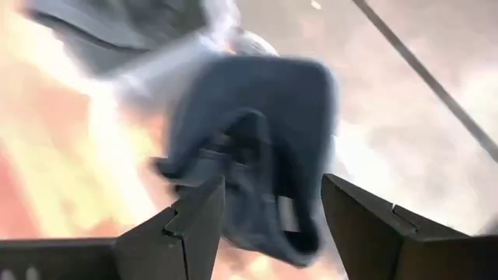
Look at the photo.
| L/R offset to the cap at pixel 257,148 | Left 6 mm. |
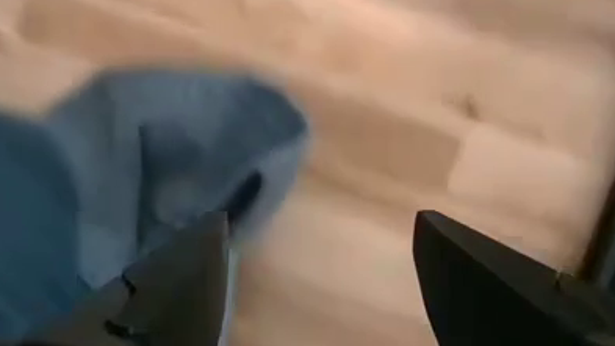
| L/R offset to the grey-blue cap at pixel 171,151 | Left 72 mm. |
